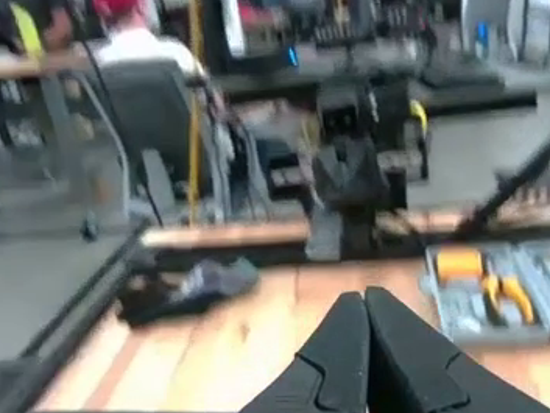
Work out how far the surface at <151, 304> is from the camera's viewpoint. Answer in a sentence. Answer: The surface at <151, 304> has a depth from the camera of 71.3 centimeters.
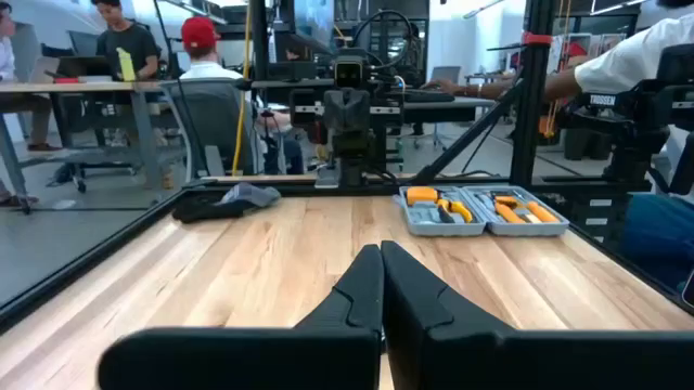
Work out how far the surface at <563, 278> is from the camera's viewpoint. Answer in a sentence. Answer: The surface at <563, 278> has a depth from the camera of 44.8 centimeters.
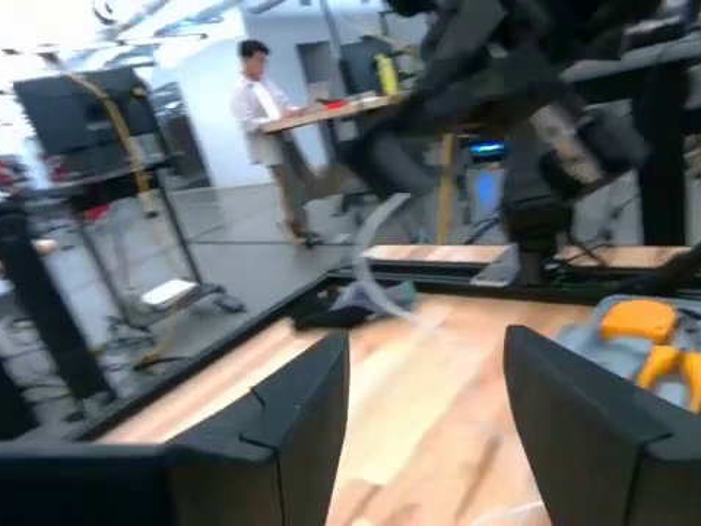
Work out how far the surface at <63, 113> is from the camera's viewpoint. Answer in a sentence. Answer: The surface at <63, 113> has a depth from the camera of 241.7 centimeters.
